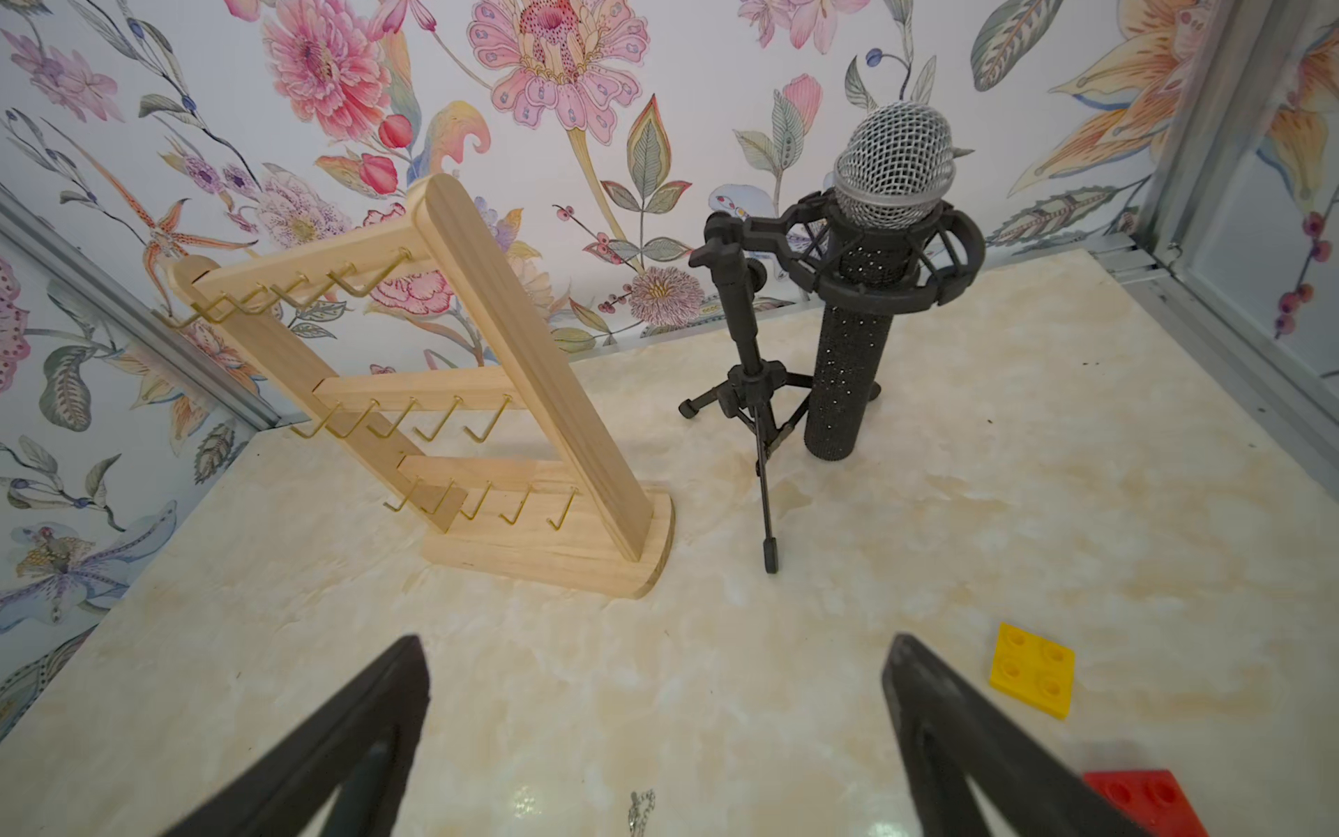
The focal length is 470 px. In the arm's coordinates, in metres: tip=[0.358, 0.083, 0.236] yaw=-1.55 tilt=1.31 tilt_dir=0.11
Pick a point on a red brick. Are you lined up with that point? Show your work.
Red brick: pixel (1146, 799)
Going straight down, the gripper lands: below the picture
Error right in the picture ~ 0.147 m
Error up in the picture ~ 0.007 m
Picture right, in the arm's axes = (cos(yaw), sin(yaw)) = (cos(-1.55), sin(-1.55)) = (0.021, -1.000)
Picture up, in the arm's axes = (-sin(yaw), cos(yaw)) = (1.000, 0.021)
Move = error right * picture right + error up * picture up = 0.147 * (0.021, -1.000) + 0.007 * (1.000, 0.021) = (0.010, -0.147) m
Target = tip + move = (0.358, 0.083) + (0.010, -0.147) = (0.368, -0.064) m
Length of the move = sqrt(0.010**2 + (-0.147)**2) = 0.147 m
Lined up (within 0.02 m)? 0.147 >= 0.02, so no
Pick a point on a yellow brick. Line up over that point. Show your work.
Yellow brick: pixel (1032, 679)
Going straight down, the gripper lands: below the picture
Error right in the picture ~ 0.132 m
Error up in the picture ~ 0.054 m
Picture right, in the arm's axes = (cos(yaw), sin(yaw)) = (cos(-1.55), sin(-1.55)) = (0.021, -1.000)
Picture up, in the arm's axes = (-sin(yaw), cos(yaw)) = (1.000, 0.021)
Move = error right * picture right + error up * picture up = 0.132 * (0.021, -1.000) + 0.054 * (1.000, 0.021) = (0.057, -0.131) m
Target = tip + move = (0.358, 0.083) + (0.057, -0.131) = (0.415, -0.048) m
Length of the move = sqrt(0.057**2 + (-0.131)**2) = 0.143 m
Already lined up (within 0.02 m)? 0.143 >= 0.02, so no
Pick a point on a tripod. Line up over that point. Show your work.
Tripod: pixel (869, 289)
Going straight down, the gripper lands: below the picture
Error right in the picture ~ 0.092 m
Error up in the picture ~ 0.164 m
Picture right, in the arm's axes = (cos(yaw), sin(yaw)) = (cos(-1.55), sin(-1.55)) = (0.021, -1.000)
Picture up, in the arm's axes = (-sin(yaw), cos(yaw)) = (1.000, 0.021)
Move = error right * picture right + error up * picture up = 0.092 * (0.021, -1.000) + 0.164 * (1.000, 0.021) = (0.166, -0.089) m
Target = tip + move = (0.358, 0.083) + (0.166, -0.089) = (0.524, -0.006) m
Length of the move = sqrt(0.166**2 + (-0.089)**2) = 0.188 m
Already lined up (within 0.02 m)? 0.188 >= 0.02, so no
